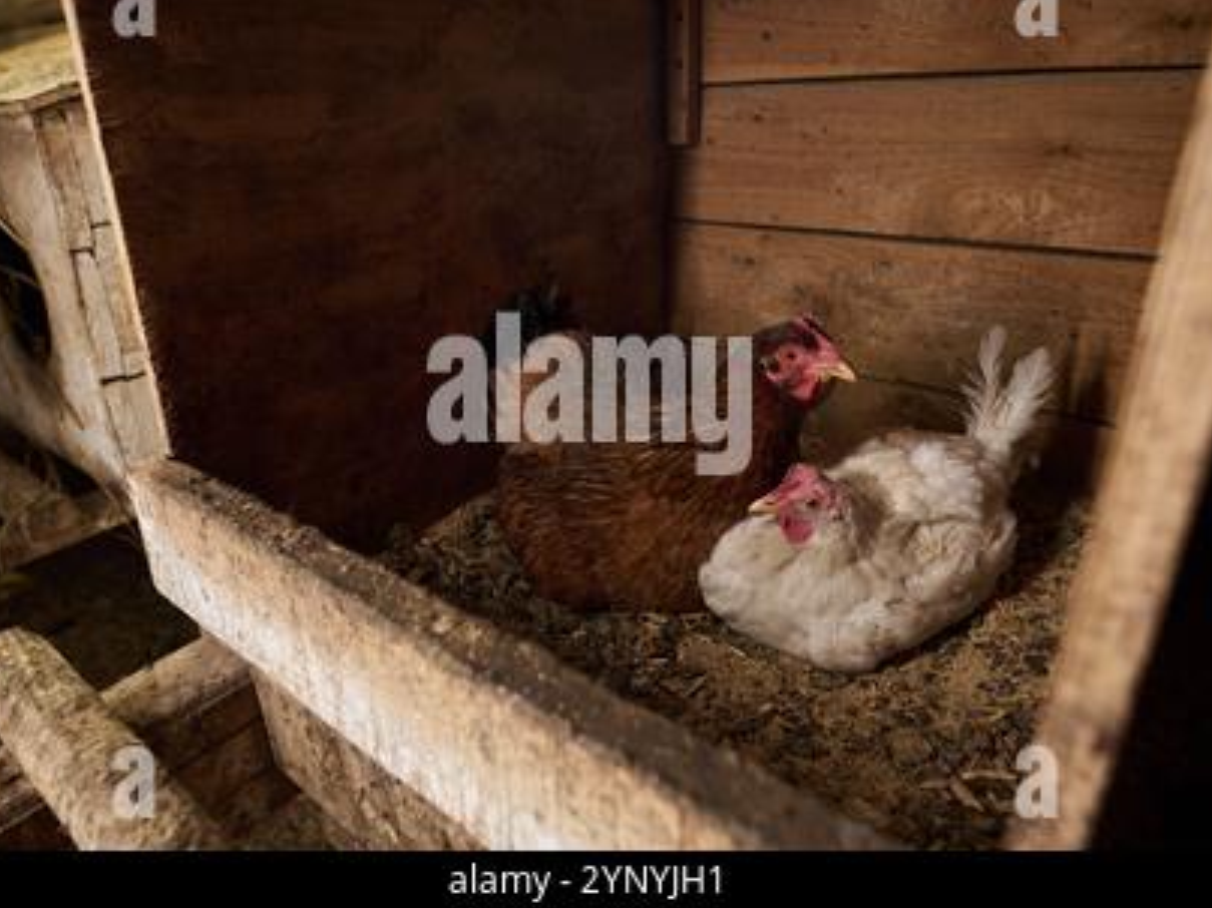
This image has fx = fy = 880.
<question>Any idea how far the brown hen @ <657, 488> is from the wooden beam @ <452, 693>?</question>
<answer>0.367 meters.</answer>
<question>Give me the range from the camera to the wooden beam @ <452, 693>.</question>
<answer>0.571 meters.</answer>
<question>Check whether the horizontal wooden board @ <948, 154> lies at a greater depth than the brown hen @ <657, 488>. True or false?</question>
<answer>True.</answer>
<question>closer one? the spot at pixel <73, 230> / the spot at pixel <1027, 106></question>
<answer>The spot at pixel <73, 230>.</answer>
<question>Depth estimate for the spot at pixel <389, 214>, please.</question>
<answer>0.926 meters.</answer>
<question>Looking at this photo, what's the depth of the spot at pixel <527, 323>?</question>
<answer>1.042 meters.</answer>
